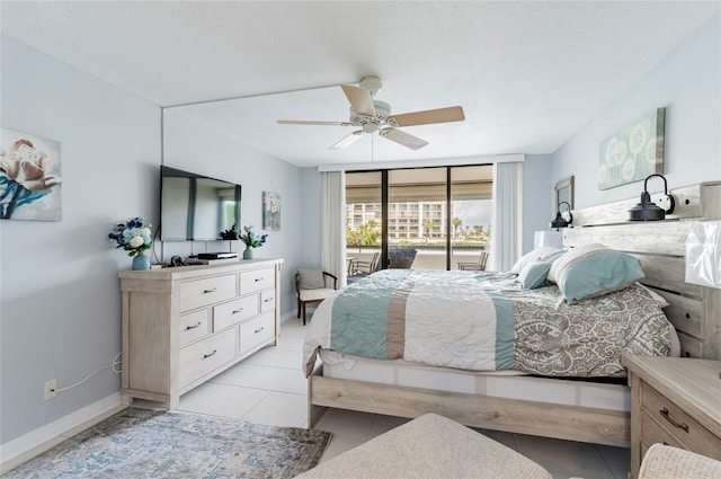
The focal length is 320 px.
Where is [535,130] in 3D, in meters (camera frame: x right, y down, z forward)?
(1.92, -1.20, 3.55)

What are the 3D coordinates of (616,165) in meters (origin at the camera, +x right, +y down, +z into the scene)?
(2.10, -0.61, 2.66)

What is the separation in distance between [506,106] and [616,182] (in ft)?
3.60

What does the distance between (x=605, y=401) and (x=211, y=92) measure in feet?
11.2

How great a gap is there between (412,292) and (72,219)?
7.92ft

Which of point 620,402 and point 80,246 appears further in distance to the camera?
point 80,246

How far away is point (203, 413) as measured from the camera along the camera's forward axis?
2.36 metres

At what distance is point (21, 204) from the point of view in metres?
1.96

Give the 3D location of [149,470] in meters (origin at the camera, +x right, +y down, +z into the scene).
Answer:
(-1.15, 1.25, 1.76)

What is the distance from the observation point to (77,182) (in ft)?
7.45

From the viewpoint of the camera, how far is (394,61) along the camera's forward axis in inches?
84.4

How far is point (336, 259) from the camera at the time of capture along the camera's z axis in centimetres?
537

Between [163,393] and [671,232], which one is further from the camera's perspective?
[163,393]

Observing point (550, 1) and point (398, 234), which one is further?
point (398, 234)

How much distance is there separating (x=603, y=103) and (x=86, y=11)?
370 centimetres

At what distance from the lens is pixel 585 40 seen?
1.90 metres

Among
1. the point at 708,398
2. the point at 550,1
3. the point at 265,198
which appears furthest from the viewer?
the point at 265,198

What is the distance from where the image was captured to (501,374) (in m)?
1.83

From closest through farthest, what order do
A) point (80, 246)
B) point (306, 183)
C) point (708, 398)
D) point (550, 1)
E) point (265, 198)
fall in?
point (708, 398) → point (550, 1) → point (80, 246) → point (265, 198) → point (306, 183)

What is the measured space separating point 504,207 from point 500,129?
150 cm

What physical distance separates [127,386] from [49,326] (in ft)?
2.36

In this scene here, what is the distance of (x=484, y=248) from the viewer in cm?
520

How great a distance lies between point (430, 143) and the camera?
4.04 metres
